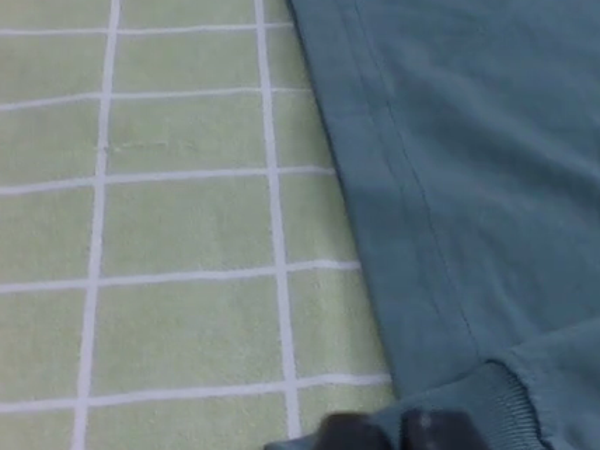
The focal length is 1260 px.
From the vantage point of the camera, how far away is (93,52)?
403 millimetres

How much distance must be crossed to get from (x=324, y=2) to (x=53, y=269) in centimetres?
14.7

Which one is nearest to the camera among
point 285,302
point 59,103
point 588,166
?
point 285,302

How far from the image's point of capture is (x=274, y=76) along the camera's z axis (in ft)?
1.285

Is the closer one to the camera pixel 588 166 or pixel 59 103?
pixel 588 166

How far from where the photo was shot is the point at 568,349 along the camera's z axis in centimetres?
30.0

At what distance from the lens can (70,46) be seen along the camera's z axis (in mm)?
406

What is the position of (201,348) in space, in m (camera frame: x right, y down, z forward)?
(-0.024, 0.030, 0.306)

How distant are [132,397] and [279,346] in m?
0.037

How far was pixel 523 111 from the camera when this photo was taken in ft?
1.228

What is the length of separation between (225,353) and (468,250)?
71 mm

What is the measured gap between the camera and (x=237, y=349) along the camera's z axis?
0.305m

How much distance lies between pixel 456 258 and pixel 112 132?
0.363 feet

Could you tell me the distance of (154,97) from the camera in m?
0.384

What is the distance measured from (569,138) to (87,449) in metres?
0.166

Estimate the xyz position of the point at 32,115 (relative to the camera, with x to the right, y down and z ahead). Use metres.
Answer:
(-0.079, -0.032, 0.378)

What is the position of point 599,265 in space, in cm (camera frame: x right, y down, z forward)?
(7.7, 1.1, 32.4)

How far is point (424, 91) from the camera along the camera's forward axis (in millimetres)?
382

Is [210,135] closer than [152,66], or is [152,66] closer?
[210,135]

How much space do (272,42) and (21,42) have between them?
8.0cm

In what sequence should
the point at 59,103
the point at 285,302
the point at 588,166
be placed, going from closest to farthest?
the point at 285,302 < the point at 588,166 < the point at 59,103

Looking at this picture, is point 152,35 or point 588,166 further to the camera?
point 152,35

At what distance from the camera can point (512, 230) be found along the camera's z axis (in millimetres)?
334
